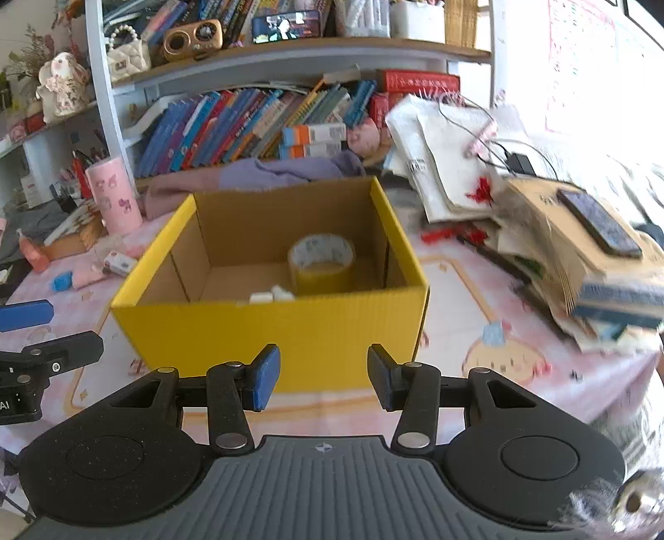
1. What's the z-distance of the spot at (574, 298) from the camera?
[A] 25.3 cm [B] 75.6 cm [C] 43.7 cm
[A]
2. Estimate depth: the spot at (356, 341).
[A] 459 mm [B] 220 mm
[B]
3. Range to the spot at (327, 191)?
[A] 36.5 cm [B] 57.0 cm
[A]
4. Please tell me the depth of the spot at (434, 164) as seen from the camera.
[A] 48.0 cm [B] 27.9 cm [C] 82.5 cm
[A]
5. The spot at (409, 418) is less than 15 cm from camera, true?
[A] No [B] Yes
[B]
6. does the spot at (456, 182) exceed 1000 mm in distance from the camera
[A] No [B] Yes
[A]
